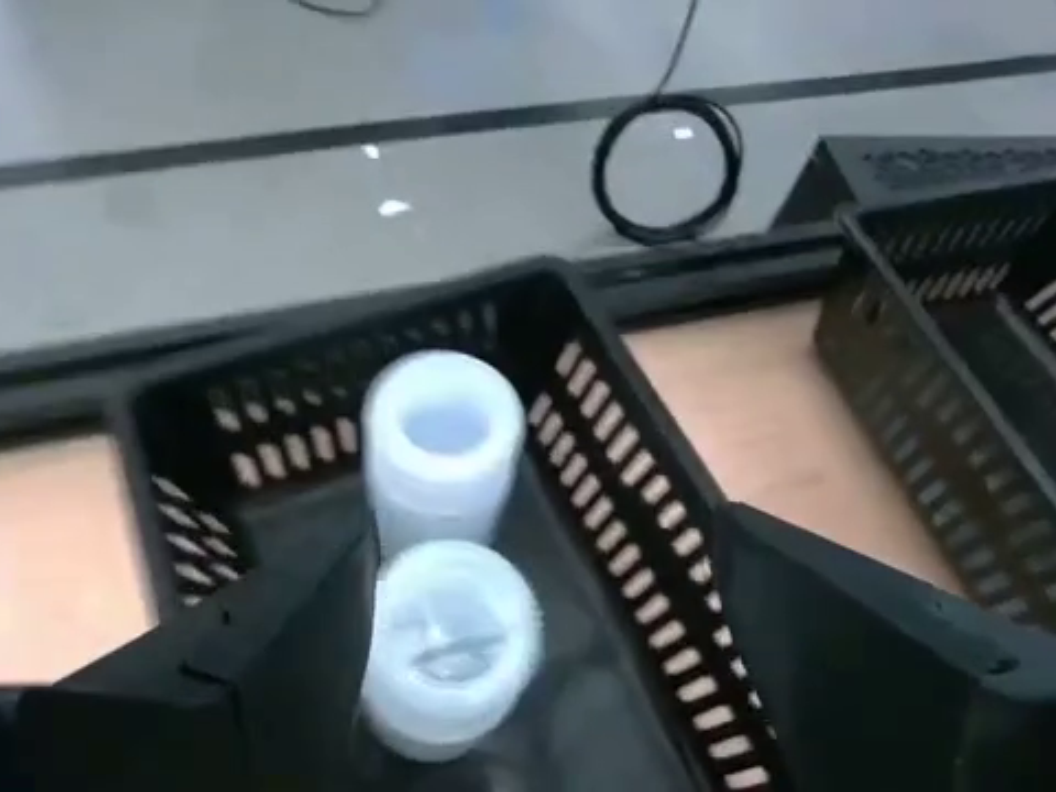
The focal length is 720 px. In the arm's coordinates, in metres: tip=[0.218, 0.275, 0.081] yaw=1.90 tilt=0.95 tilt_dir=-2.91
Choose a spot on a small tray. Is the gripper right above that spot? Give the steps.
Small tray: pixel (608, 476)
Going straight down, the gripper lands at: (520, 583)
Error right in the image ~ 0.028 m
Error up in the image ~ 0.039 m
Image right, in the arm's axes = (cos(yaw), sin(yaw)) = (cos(1.90), sin(1.90)) = (-0.323, 0.946)
Image up, in the arm's axes = (-sin(yaw), cos(yaw)) = (-0.946, -0.323)
Move = error right * image right + error up * image up = 0.028 * (-0.323, 0.946) + 0.039 * (-0.946, -0.323) = (-0.046, 0.014) m
Target = tip + move = (0.218, 0.275) + (-0.046, 0.014) = (0.172, 0.289) m
Length of the move = sqrt((-0.046)**2 + 0.014**2) = 0.048 m
Lined up (within 0.02 m)? 0.048 >= 0.02, so no
